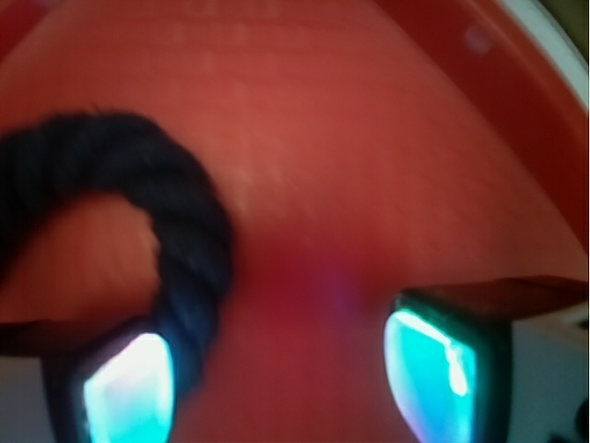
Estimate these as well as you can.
At what distance from the camera does the spot at pixel (211, 25) appear? Answer in a sentence. Answer: The spot at pixel (211, 25) sits about 0.091 metres away.
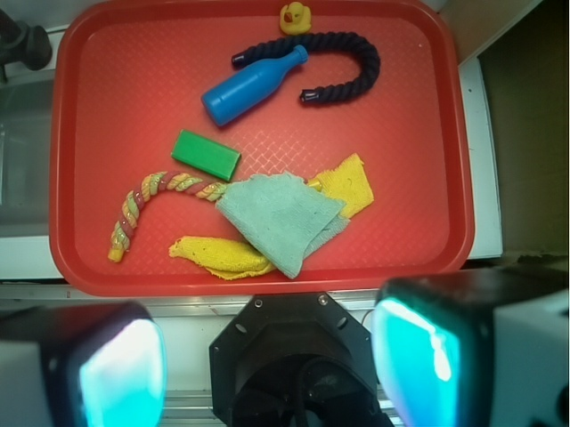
At what distance from the camera does the green block at (206, 154) appear? Answer in a sentence. Answer: The green block at (206, 154) sits about 0.281 metres away.
